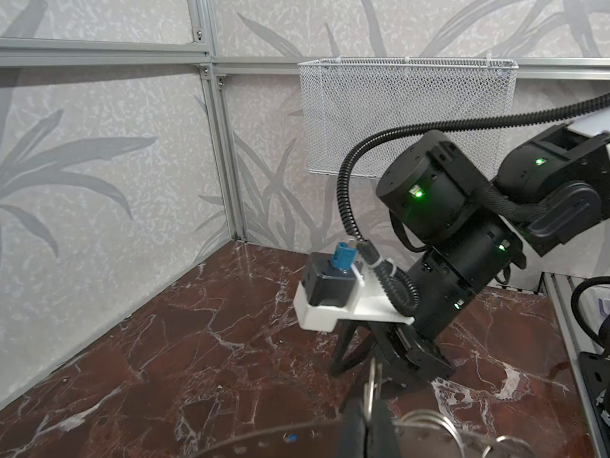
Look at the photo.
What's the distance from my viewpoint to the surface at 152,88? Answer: 67.6 cm
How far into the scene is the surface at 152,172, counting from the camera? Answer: 70.5 cm
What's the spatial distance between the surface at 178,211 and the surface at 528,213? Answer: 68.8 cm
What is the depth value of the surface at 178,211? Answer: 76.7 cm
